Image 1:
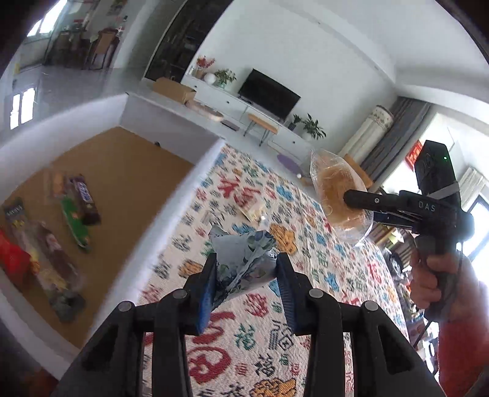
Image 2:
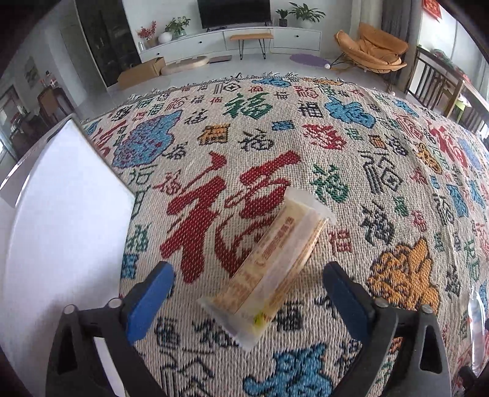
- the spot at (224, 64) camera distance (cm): 159
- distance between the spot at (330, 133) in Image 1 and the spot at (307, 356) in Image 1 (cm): 309
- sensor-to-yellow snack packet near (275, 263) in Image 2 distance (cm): 10
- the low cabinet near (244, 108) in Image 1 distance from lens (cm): 249
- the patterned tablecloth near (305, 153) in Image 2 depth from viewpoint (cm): 16
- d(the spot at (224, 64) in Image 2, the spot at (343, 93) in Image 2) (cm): 200
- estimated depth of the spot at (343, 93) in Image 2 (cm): 22
